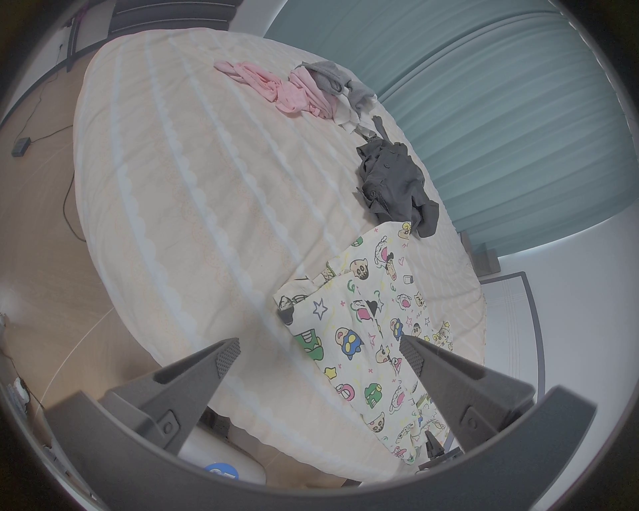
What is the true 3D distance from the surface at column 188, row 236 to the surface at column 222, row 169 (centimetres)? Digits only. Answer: 10.4
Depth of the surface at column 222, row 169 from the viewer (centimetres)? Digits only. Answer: 20.1
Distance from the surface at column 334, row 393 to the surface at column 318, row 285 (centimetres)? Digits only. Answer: 16.2
